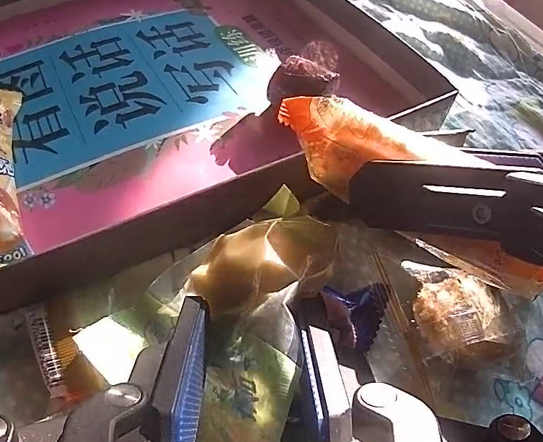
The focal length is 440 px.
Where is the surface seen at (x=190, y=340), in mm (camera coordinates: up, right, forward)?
(-28, -19, 101)

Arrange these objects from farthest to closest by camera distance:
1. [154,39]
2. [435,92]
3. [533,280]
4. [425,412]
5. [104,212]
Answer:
[154,39], [435,92], [104,212], [533,280], [425,412]

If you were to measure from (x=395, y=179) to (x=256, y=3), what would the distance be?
0.233 m

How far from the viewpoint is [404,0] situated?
33.5cm

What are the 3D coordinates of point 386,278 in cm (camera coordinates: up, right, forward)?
(-2.3, 4.5, 17.2)

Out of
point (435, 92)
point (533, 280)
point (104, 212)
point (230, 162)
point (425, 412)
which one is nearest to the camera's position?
point (425, 412)

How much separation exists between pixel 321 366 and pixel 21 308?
0.359 feet

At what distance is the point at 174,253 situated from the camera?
0.166 metres

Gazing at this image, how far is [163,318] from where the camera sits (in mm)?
123

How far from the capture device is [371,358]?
165 mm

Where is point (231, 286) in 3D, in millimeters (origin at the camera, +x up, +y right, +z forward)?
(-18, -11, 120)

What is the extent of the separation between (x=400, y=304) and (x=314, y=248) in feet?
0.209

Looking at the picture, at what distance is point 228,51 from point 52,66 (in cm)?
10.7

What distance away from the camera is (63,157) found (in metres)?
0.188

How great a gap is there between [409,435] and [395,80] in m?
0.219

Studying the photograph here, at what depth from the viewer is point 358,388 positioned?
8.4 centimetres

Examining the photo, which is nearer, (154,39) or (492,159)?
(492,159)

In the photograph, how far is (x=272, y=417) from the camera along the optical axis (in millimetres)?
110

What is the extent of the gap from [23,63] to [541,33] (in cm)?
50.3

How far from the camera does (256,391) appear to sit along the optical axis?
114 mm

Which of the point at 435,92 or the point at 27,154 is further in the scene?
the point at 435,92

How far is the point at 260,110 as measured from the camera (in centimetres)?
22.5

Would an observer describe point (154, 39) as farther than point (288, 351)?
Yes
